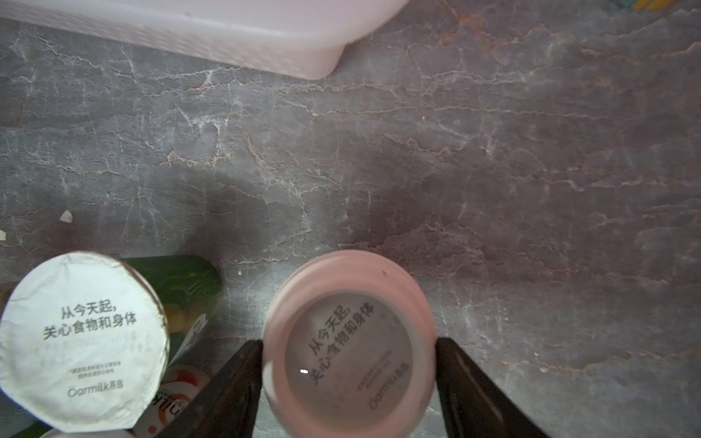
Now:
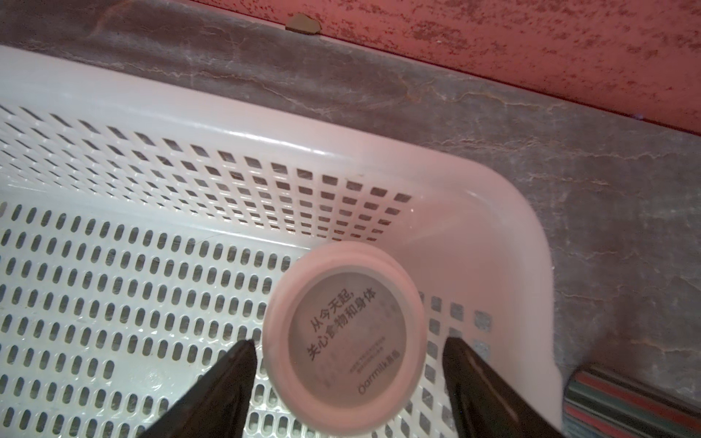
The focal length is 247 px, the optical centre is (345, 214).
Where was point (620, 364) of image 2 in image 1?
out of view
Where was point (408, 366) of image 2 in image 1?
moved
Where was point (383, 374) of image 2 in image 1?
moved
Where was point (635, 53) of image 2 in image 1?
out of view
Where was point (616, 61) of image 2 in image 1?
out of view
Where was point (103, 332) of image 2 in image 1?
out of view
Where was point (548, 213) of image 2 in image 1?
out of view
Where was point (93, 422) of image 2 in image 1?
out of view
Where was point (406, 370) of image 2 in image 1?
moved
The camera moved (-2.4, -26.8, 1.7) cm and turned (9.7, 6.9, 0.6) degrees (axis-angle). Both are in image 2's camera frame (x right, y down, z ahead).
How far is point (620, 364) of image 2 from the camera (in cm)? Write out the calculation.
Same point in image 1: out of view, so can't triangulate
Estimated depth ≈ 19.6 cm
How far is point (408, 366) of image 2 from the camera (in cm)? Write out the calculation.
Same point in image 1: it moved, so can't triangulate
Estimated depth ≈ 10.0 cm
